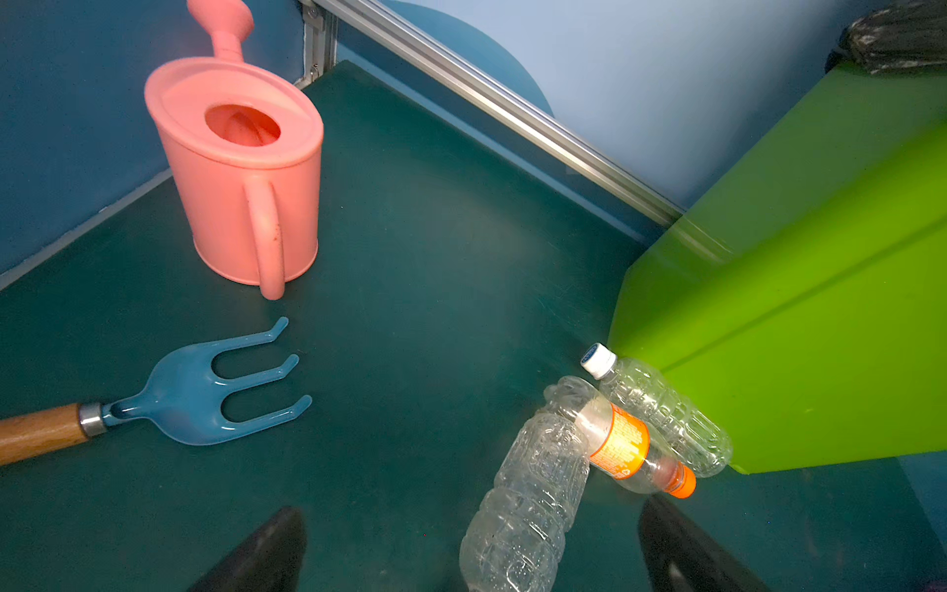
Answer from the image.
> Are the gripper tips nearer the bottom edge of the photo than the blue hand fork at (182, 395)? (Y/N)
Y
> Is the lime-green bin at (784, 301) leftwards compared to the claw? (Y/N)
N
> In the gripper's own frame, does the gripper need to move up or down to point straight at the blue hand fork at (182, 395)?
down
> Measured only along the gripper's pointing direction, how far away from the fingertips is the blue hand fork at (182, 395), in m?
0.117 meters
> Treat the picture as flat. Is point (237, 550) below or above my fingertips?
below
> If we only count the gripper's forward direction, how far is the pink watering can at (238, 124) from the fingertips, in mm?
194 millimeters
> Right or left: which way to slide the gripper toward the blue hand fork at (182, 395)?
left
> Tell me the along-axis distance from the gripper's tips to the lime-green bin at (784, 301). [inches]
7.0 inches
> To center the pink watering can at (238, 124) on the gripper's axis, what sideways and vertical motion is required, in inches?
left by 5.9 inches, then up by 4.0 inches
